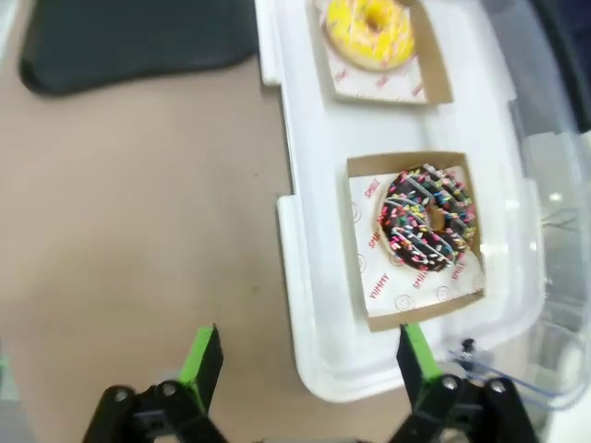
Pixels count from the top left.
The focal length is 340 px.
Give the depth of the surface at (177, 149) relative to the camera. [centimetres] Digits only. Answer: 26.0
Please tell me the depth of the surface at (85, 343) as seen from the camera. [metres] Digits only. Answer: 0.247
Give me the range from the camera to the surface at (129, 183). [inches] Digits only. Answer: 10.1
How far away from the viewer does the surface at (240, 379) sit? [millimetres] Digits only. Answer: 255
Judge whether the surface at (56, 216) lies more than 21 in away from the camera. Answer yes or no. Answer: No.
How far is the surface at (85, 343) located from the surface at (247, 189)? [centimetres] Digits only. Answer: 19.7
